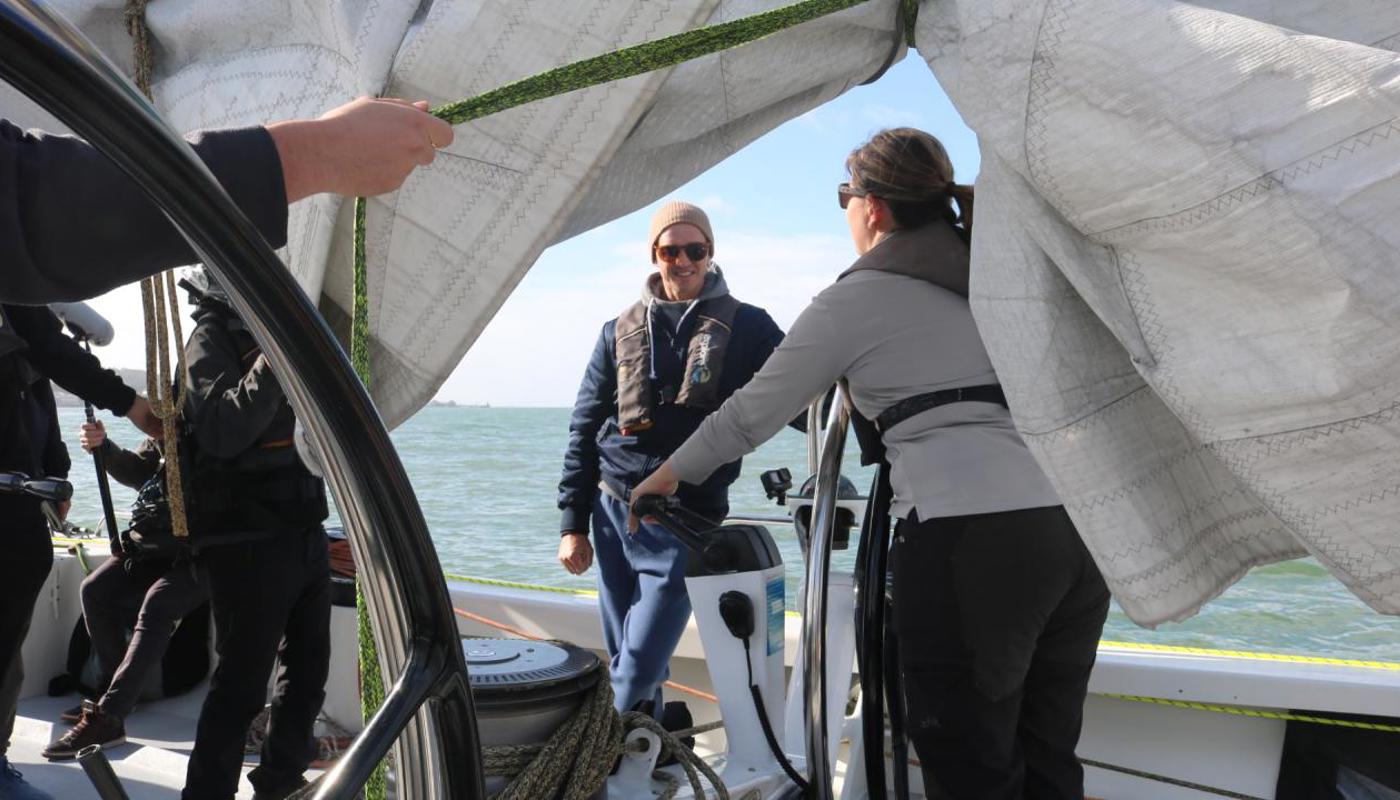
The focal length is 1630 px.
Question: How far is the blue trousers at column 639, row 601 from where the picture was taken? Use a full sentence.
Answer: The distance from the camera to the blue trousers at column 639, row 601 is 4.39 m.

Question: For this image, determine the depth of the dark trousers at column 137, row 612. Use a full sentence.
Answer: Measured from the camera, the dark trousers at column 137, row 612 are 4.61 m away.

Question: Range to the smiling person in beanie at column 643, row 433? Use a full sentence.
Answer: The smiling person in beanie at column 643, row 433 has a depth from the camera of 4.53 m.

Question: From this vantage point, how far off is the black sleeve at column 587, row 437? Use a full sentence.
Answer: The black sleeve at column 587, row 437 sits 4.69 m from the camera.

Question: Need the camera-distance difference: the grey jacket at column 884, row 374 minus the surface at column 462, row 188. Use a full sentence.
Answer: The grey jacket at column 884, row 374 is more remote from the camera than the surface at column 462, row 188 by 0.67 m.

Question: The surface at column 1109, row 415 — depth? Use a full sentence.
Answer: The distance from the camera to the surface at column 1109, row 415 comes out to 2.57 m.

